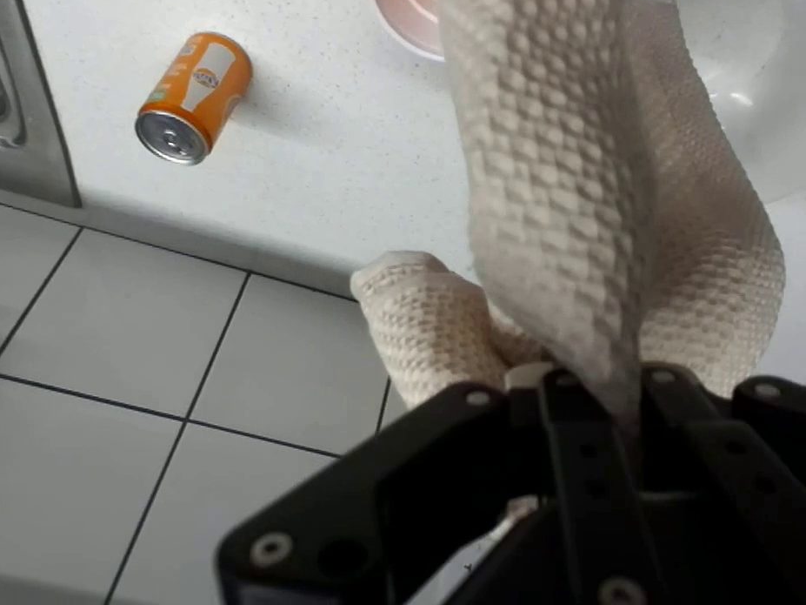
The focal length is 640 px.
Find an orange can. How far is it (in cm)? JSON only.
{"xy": [185, 110], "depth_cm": 48.0}
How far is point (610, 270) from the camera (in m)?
0.130
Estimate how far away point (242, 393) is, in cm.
72.8
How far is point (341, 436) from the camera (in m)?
0.730
